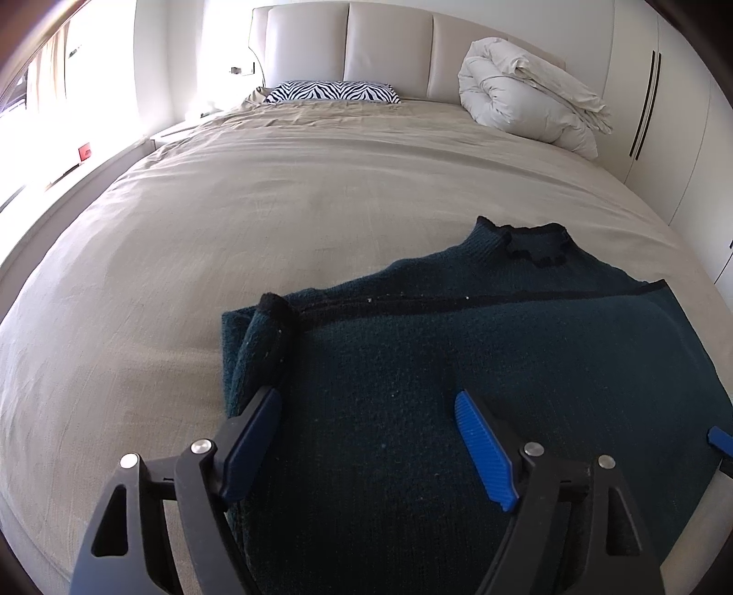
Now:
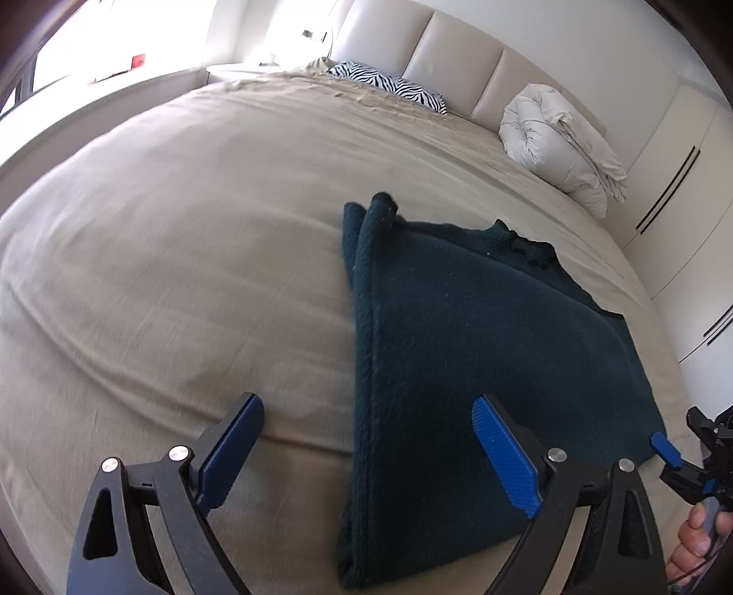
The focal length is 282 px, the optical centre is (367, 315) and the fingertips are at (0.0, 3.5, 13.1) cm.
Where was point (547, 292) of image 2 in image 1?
[566, 313]
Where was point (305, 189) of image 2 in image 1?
[188, 293]
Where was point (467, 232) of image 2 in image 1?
[434, 260]
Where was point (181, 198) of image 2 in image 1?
[68, 362]
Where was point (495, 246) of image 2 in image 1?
[482, 264]
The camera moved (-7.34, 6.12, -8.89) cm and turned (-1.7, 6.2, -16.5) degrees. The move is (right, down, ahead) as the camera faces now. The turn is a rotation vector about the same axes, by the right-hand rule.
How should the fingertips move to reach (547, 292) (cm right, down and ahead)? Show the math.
Match in image 1: (566, 313)
Lens distortion: too large to triangulate
Estimated depth ≈ 24.8 cm
Right of the camera ≈ 18.6 cm
Down from the camera ≈ -2.5 cm
From the fingertips = (right, down, depth) - fingertips = (18.6, -2.5, 24.8) - (0.0, 3.5, 13.1) = (18.6, -6.0, 11.7) cm
Would the fingertips close on that exact spot? no
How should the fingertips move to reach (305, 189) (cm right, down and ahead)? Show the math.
Match in image 1: (188, 293)
Lens distortion: too large to triangulate
Estimated depth ≈ 23.8 cm
Right of the camera ≈ -5.7 cm
Down from the camera ≈ -11.7 cm
From the fingertips = (right, down, depth) - fingertips = (-5.7, -11.7, 23.8) - (0.0, 3.5, 13.1) = (-5.7, -15.2, 10.7) cm
Would the fingertips close on that exact spot? no
